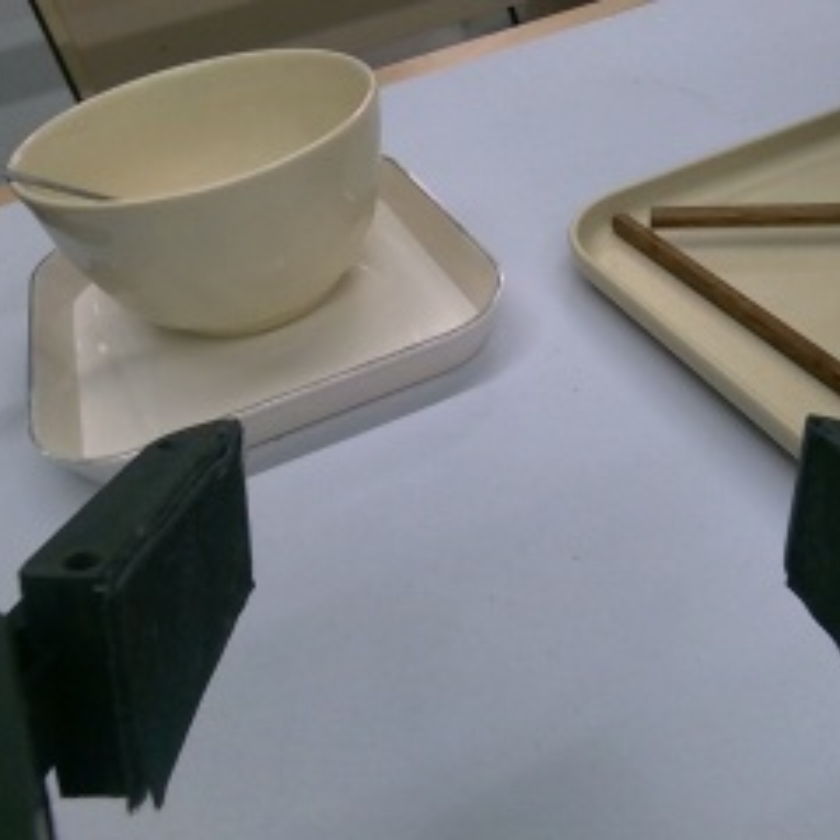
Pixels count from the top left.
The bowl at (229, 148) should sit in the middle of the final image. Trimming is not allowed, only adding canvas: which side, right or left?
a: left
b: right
a
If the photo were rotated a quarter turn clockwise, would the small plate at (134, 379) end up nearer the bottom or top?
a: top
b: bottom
a
